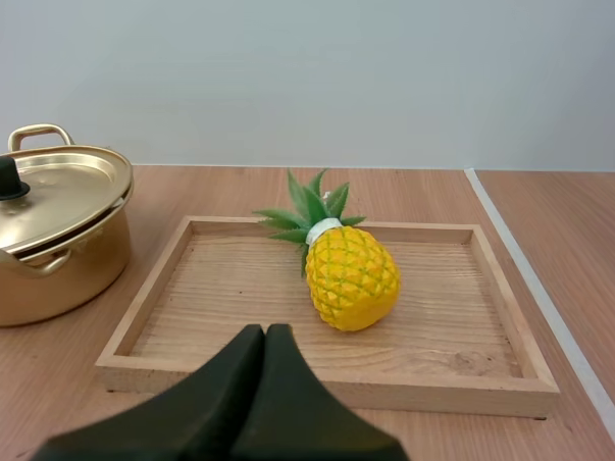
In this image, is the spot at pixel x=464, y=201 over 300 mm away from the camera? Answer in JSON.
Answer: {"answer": true}
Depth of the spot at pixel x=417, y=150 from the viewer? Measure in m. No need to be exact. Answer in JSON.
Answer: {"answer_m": 0.46}
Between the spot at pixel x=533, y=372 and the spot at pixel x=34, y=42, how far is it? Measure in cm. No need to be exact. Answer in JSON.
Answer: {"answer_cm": 54}
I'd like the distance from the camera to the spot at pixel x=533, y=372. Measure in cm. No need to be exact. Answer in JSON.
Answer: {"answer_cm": 22}
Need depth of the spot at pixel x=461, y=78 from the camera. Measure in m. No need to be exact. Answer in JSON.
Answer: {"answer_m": 0.41}
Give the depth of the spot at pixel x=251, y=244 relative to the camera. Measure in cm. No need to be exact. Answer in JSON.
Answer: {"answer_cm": 34}
